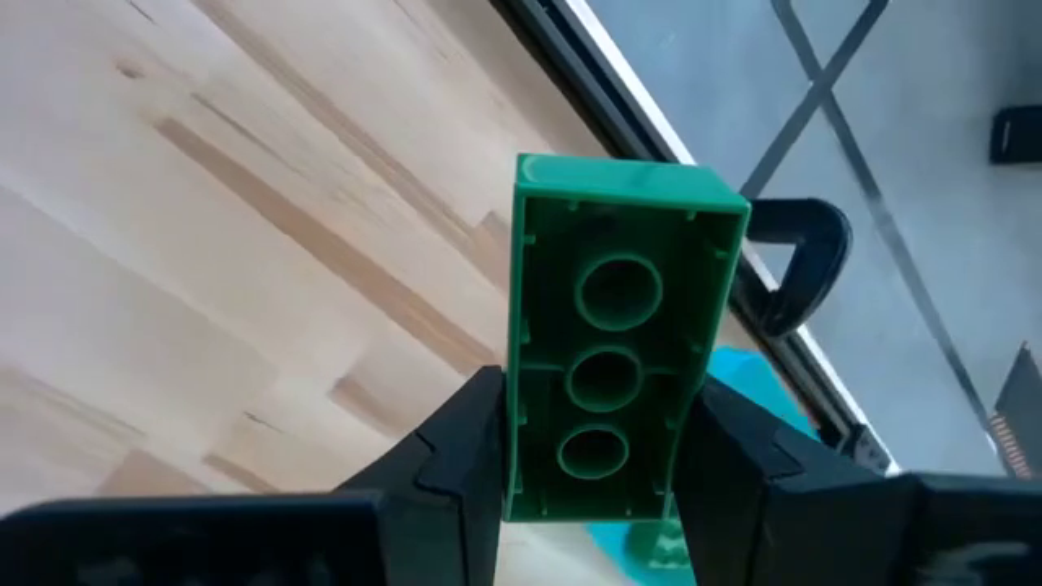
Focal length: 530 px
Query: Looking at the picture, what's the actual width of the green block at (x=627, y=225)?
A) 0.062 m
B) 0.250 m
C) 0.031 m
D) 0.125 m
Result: C
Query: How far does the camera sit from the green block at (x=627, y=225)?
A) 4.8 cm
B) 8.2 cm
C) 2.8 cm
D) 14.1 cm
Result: B
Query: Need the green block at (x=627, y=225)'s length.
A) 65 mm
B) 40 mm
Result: A
